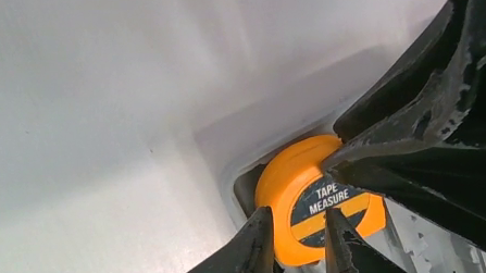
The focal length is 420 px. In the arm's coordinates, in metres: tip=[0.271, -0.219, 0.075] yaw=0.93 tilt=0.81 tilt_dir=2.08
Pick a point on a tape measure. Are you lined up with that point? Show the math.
Tape measure: at (295, 188)
Going straight down, the gripper lands at: (260, 195)
Offset right in the image: about 0.012 m
Offset up in the image: about 0.004 m
Image right, in the arm's axes = (cos(yaw), sin(yaw)) = (cos(0.93), sin(0.93)) = (0.598, 0.802)
Image up, in the arm's axes = (-sin(yaw), cos(yaw)) = (-0.802, 0.598)
Move = offset right * image right + offset up * image up = 0.012 * (0.598, 0.802) + 0.004 * (-0.802, 0.598) = (0.004, 0.012) m
New position = tip + move = (0.271, -0.219) + (0.004, 0.012) = (0.275, -0.207) m
Distance to move = sqrt(0.004^2 + 0.012^2) = 0.013 m
Lined up (within 0.02 m)? 0.013 < 0.02, so yes
